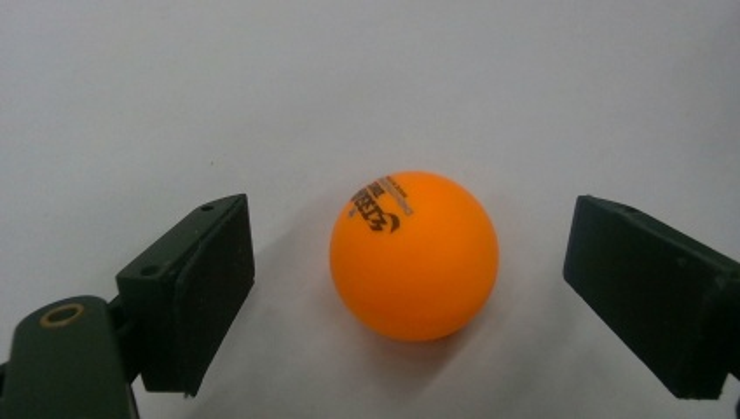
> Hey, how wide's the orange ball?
approximately 0.037 m
